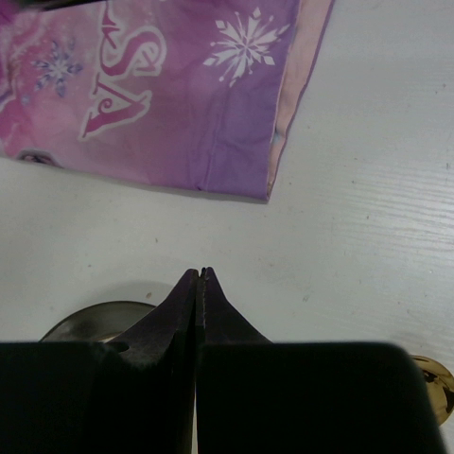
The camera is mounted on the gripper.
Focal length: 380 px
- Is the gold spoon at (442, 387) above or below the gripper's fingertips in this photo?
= below
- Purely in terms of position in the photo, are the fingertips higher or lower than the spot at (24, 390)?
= higher
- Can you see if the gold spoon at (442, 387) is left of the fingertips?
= no
